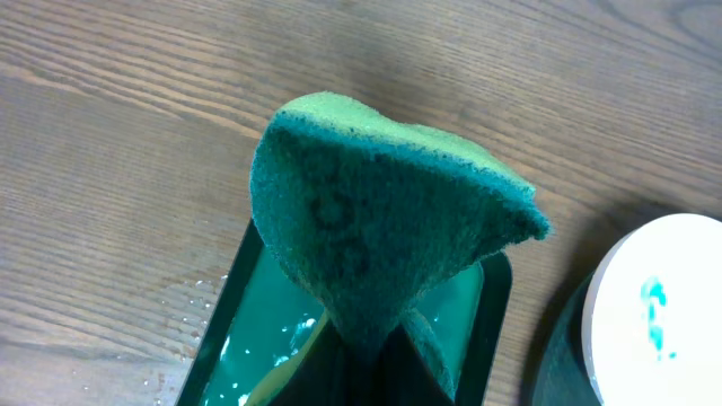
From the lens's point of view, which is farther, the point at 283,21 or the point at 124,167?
the point at 283,21

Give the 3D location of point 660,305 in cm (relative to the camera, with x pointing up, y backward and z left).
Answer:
(-8.1, -28.8, -23.6)

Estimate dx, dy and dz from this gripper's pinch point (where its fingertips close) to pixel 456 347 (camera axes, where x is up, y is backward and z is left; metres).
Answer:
(-0.078, -0.186, -0.073)

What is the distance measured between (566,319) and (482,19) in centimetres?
28.8

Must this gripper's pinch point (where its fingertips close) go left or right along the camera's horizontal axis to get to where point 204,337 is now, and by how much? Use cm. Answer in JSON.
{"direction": "left", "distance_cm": 10.1}

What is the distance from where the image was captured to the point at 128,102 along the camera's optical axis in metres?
0.30

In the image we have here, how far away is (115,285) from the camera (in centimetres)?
26.9

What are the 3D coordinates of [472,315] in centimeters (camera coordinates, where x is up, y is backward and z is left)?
(-8.8, -28.8, -8.6)

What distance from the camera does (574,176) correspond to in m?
0.33

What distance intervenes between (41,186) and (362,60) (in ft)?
0.93

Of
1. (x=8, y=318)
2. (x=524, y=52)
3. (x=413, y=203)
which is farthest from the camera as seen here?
(x=524, y=52)

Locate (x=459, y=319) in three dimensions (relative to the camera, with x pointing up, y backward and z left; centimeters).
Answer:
(-9.1, -28.6, -7.5)

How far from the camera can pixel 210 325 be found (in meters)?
0.24

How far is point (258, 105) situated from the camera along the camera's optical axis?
316mm

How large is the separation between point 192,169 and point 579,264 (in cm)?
33.4

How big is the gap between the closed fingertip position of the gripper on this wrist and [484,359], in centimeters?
19.9

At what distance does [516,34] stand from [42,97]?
42.9cm

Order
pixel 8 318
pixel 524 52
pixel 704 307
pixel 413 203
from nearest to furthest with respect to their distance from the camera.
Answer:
pixel 413 203
pixel 8 318
pixel 704 307
pixel 524 52

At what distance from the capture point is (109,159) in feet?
0.96

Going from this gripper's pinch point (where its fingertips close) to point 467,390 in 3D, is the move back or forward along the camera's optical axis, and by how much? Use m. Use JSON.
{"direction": "forward", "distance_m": 0.167}

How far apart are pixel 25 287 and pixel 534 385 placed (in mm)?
383

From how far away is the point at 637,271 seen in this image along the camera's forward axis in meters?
0.28

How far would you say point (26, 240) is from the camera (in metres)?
0.27

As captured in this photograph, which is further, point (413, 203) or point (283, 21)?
point (283, 21)

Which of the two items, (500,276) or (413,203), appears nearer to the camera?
(413,203)

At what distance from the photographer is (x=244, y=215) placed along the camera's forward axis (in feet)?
0.95

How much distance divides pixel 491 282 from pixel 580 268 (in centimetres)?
8.9
